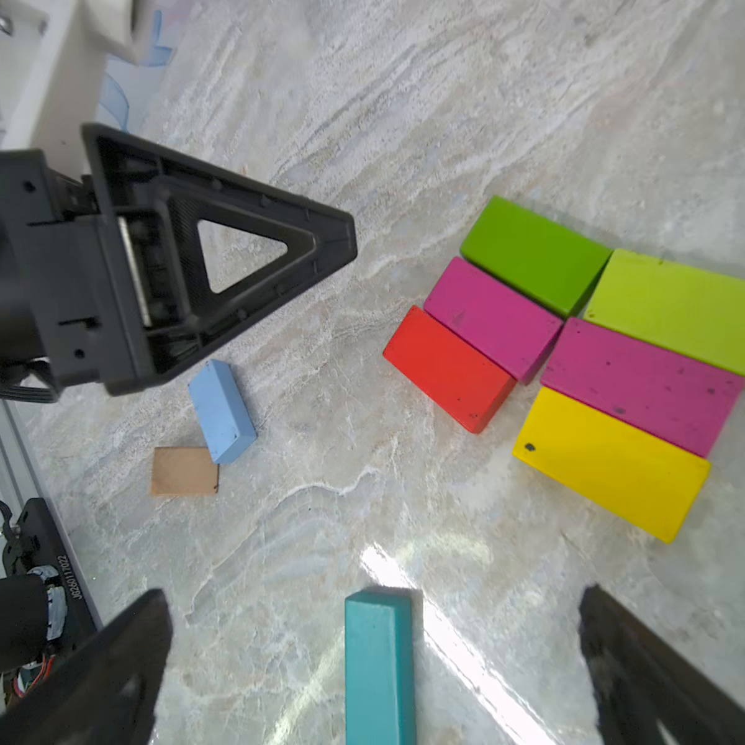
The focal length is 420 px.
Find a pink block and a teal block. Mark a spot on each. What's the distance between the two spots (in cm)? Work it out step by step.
Pink block: pixel (479, 308), depth ≈ 19.1 cm
Teal block: pixel (380, 673), depth ≈ 18.5 cm
Offset across the image ≈ 15.8 cm
Depth offset = 19.1 - 18.5 = 0.6 cm
Straight-line distance = sqrt(offset across the image^2 + depth offset^2) = sqrt(15.8^2 + 0.6^2) = 15.8 cm
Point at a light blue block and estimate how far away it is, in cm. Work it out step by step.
Pixel: (223, 415)
Opposite edges: (199, 420), (243, 402)
Size in the image = sqrt((243 - 199)^2 + (420 - 402)^2) = 48 px
Physical size ≈ 3.2 cm
Depth = focal length * physical size / size in the image = 420 * 3.2 / 48 = 28.0 cm
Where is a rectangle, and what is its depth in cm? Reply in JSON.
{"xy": [616, 464], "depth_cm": 15.4}
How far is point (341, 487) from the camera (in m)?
0.229
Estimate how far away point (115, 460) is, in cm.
33.9
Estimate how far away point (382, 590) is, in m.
0.207
